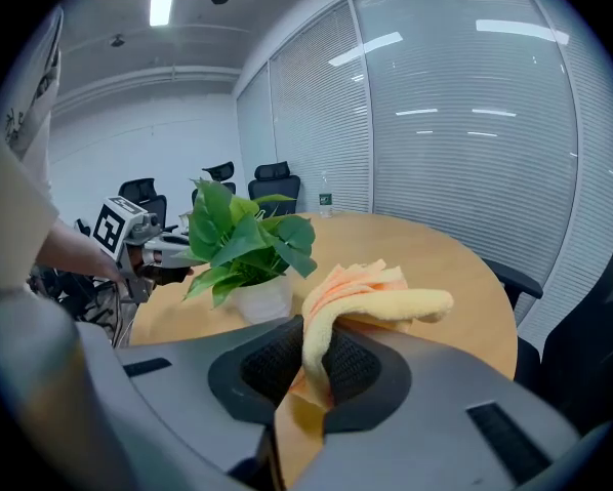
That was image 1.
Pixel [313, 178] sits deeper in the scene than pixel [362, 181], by 31.9 cm.
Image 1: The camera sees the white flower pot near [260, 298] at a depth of 18.7 cm.
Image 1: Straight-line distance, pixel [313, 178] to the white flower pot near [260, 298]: 124.1 cm.
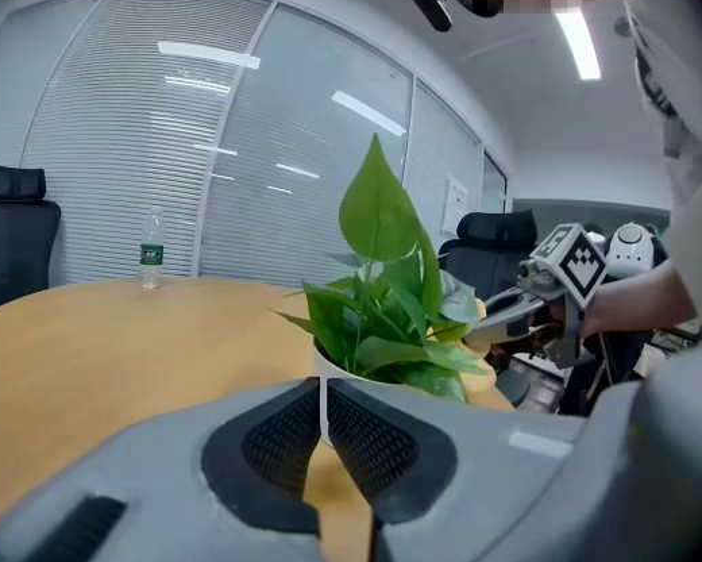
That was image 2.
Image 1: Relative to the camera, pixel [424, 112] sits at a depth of 48.9 cm.
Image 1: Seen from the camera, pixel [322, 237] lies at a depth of 54.4 cm.
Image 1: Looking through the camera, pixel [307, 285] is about 30.9 cm away.
